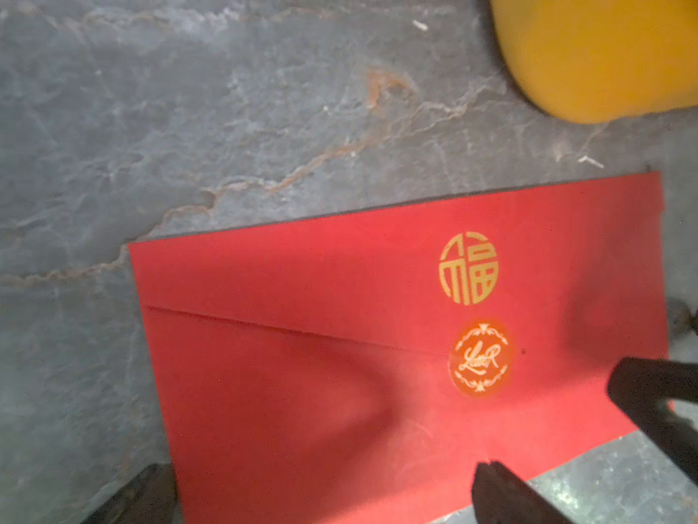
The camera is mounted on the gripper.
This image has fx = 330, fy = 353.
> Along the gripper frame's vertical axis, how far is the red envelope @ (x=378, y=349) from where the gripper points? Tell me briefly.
Move the gripper 2.1 centimetres up.
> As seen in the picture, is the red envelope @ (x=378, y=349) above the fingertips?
Yes.
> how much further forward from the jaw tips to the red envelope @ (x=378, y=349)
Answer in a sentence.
The fingertips would draw even with the red envelope @ (x=378, y=349) after a forward move of 2.9 centimetres.
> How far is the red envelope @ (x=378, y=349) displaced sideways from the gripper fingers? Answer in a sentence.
Seen from the wrist camera, the red envelope @ (x=378, y=349) is offset from the fingertips by 1.9 centimetres to the right.
